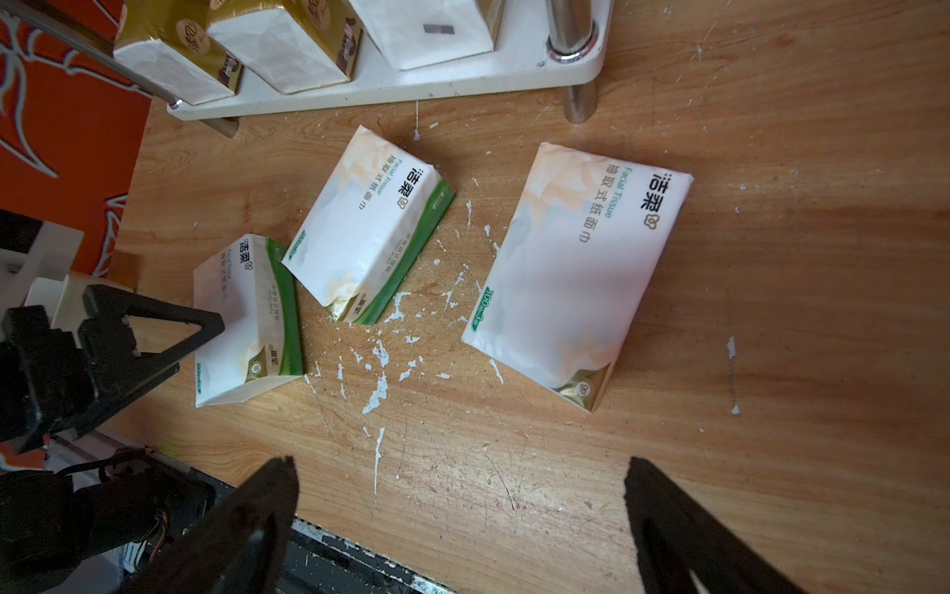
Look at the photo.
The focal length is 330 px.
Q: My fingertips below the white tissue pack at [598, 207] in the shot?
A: yes
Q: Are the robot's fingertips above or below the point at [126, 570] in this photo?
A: above
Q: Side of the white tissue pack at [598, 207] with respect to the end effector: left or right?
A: right
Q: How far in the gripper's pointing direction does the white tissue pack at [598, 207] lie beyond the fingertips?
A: 13.0 cm
